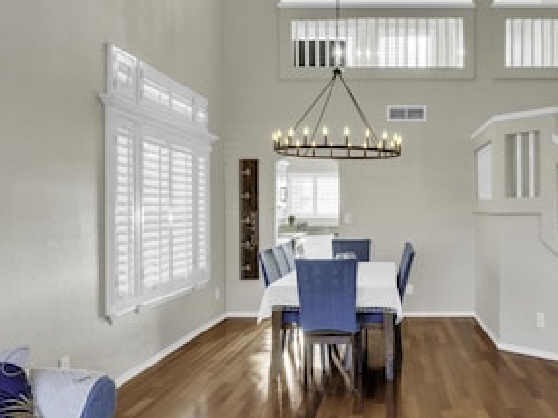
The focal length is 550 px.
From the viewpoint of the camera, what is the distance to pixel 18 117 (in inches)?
135

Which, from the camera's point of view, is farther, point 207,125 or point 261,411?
point 207,125

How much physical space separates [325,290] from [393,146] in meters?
1.85

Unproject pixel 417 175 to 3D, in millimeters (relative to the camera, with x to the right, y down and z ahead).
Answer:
(1771, -418, 6709)

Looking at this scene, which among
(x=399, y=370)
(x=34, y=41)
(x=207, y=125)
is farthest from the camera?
(x=207, y=125)

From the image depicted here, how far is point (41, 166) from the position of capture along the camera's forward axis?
3665 millimetres

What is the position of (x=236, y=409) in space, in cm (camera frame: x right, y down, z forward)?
(-25, 135, 382)

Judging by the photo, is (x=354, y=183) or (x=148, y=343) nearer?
(x=148, y=343)

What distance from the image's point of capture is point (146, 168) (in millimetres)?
4996

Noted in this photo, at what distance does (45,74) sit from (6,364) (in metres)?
2.00

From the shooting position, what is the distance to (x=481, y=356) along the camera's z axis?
185 inches

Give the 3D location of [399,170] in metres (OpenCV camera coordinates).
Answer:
(1.55, -0.49, 6.75)

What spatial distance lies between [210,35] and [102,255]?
3393 millimetres

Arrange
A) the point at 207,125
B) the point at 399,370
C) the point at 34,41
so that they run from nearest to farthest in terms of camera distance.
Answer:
1. the point at 34,41
2. the point at 399,370
3. the point at 207,125

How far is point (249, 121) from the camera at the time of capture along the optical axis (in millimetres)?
7191

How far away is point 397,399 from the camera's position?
3777mm

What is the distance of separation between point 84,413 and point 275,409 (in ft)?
5.83

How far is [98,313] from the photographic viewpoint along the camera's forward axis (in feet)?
14.0

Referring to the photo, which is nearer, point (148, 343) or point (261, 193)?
point (148, 343)

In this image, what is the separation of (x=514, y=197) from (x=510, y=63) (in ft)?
8.46

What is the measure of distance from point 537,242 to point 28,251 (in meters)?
3.81

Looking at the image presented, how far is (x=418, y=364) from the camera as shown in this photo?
181 inches

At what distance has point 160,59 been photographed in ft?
17.5
